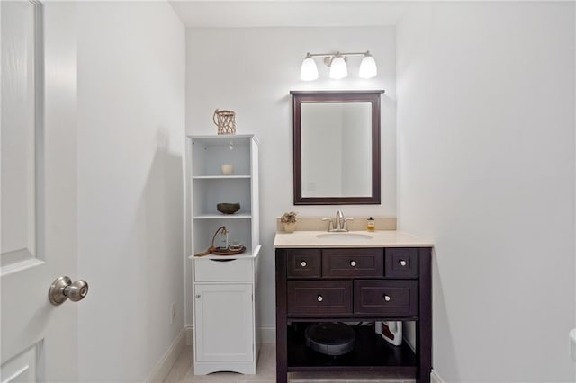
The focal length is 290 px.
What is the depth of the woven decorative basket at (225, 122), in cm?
201.4
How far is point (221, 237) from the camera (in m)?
2.080
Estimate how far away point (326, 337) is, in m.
1.892
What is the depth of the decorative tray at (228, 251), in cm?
187.3
